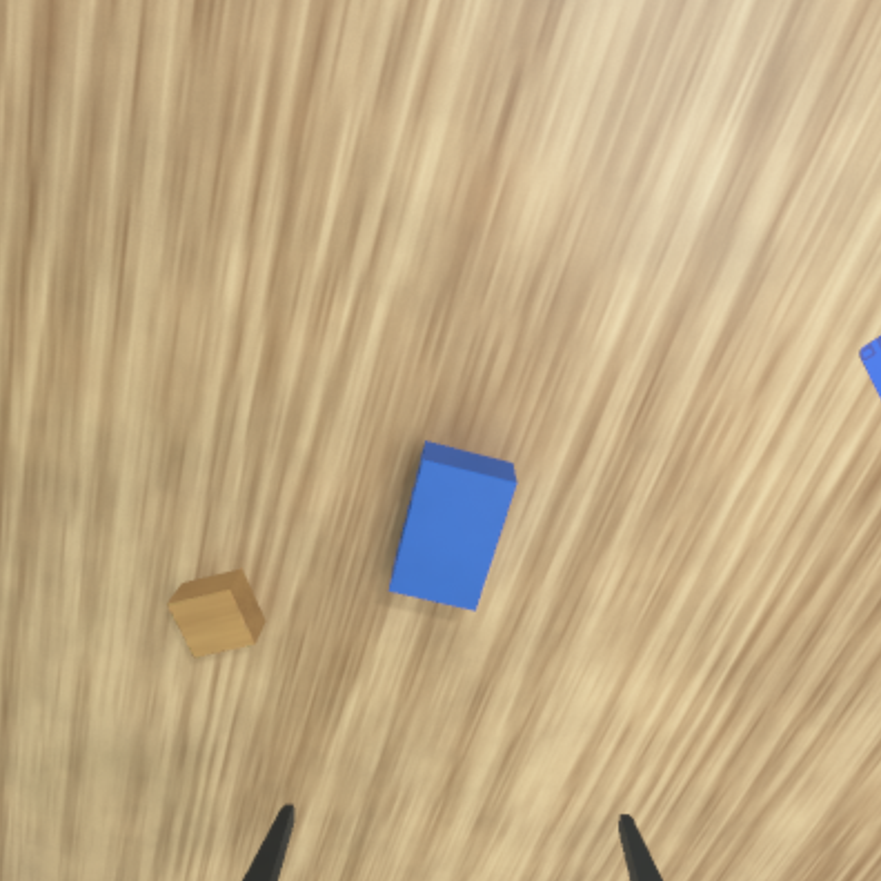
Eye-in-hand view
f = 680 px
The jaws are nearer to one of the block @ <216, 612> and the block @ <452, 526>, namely the block @ <452, 526>.
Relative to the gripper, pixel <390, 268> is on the left.
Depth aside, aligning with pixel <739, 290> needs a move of 12 centimeters to the right and 8 centimeters up.
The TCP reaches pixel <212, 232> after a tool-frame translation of 10 centimeters to the left, 11 centimeters up and 20 centimeters forward.
